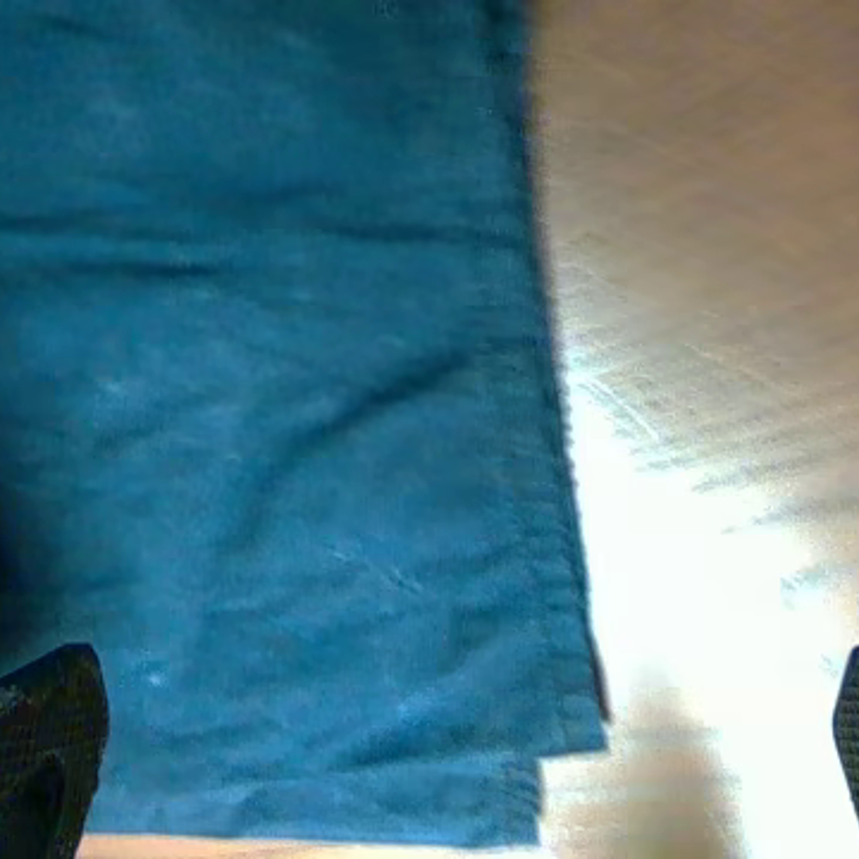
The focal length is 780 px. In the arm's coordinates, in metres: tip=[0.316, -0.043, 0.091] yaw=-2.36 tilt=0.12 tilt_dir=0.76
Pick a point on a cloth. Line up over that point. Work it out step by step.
Cloth: at (137, 402)
Spot straight below the gripper: (521, 392)
Error right in the picture ≈ -0.103 m
Error up in the picture ≈ -0.009 m
Picture right, in the arm's axes = (cos(yaw), sin(yaw)) = (cos(-2.36), sin(-2.36)) = (-0.710, -0.704)
Picture up, in the arm's axes = (-sin(yaw), cos(yaw)) = (0.704, -0.710)
Move = error right × picture right + error up × picture up = -0.103 × (-0.710, -0.704) + (-0.009) × (0.704, -0.710) = (0.067, 0.079) m
New position = tip + move = (0.316, -0.043) + (0.067, 0.079) = (0.383, 0.036) m
Length of the move = √(0.067² + 0.079²) = 0.104 m
Already lined up (within 0.02 m)? 0.104 ≥ 0.02, so no
